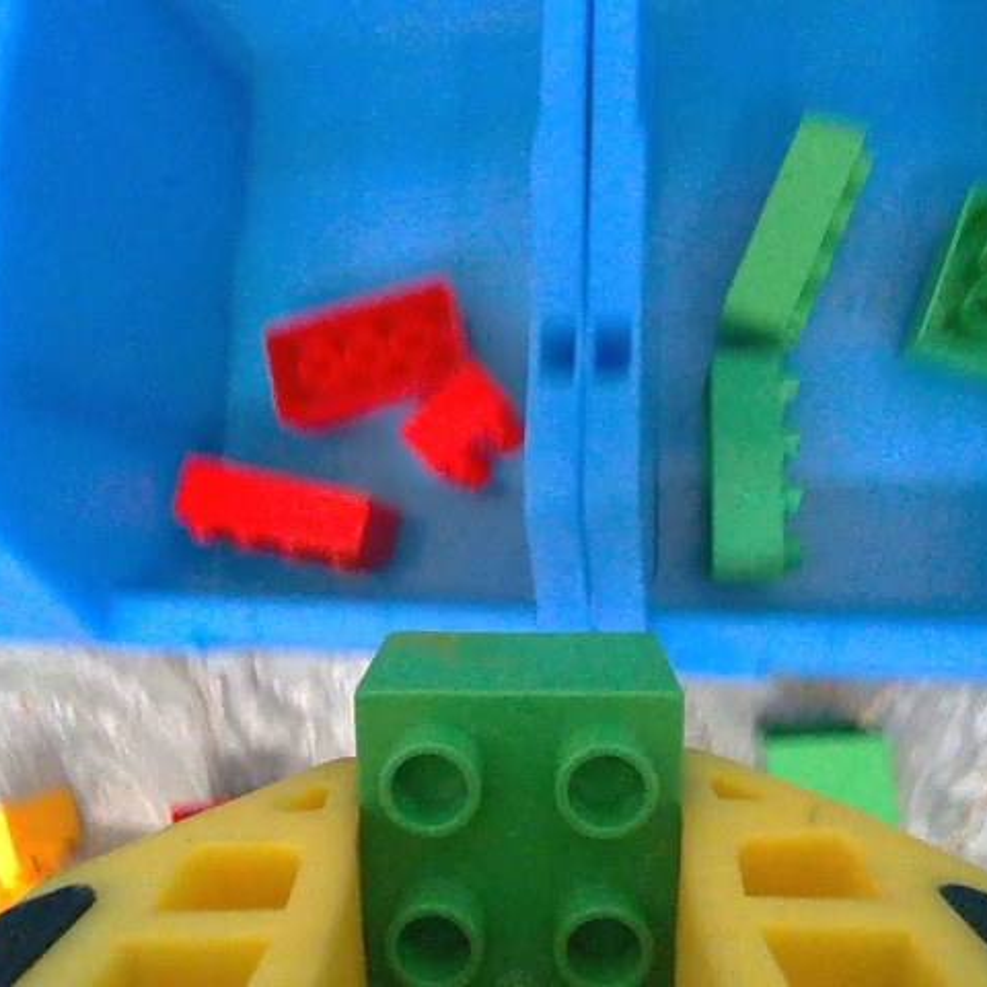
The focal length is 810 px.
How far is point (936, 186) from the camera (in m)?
0.255
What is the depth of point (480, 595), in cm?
26.4
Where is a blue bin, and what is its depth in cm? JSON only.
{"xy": [155, 175], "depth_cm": 25.0}
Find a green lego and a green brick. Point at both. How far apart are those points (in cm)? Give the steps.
Green lego: at (519, 755), depth ≈ 7.4 cm
Green brick: at (825, 165), depth ≈ 23.0 cm
Offset across the image ≈ 15.0 cm
Depth offset = 23.0 - 7.4 = 15.6 cm
Straight-line distance = √(offset across the image² + depth offset²) = √(15.0² + 15.6²) = 21.6 cm
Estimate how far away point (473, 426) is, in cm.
24.0
